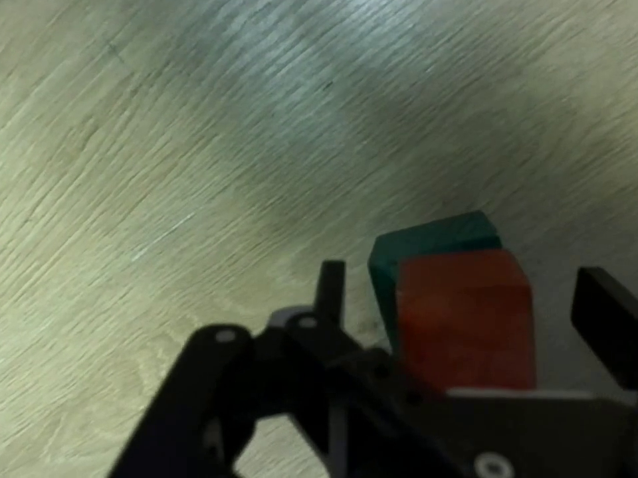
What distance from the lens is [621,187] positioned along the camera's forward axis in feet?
0.662

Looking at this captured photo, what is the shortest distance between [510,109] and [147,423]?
18.4cm

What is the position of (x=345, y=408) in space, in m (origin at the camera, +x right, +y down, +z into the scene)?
(0.005, 0.034, 0.096)

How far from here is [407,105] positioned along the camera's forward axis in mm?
212

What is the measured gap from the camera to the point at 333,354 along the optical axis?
0.341 feet

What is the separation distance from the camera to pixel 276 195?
232mm

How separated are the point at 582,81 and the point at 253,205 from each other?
155 millimetres

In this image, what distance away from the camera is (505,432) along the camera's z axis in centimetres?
8.2

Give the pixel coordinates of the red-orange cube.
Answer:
(467, 322)

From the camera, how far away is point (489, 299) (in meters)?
0.149

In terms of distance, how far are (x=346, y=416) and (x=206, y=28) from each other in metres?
0.187

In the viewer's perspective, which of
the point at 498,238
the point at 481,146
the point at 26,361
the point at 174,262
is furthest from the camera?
the point at 26,361

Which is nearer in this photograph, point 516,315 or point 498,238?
point 516,315

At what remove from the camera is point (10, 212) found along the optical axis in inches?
10.27

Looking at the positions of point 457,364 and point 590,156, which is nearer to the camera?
point 457,364

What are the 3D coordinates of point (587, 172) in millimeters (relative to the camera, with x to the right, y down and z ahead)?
(117, -29, 203)

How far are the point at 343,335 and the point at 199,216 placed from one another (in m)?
0.147

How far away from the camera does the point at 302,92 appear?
220 millimetres
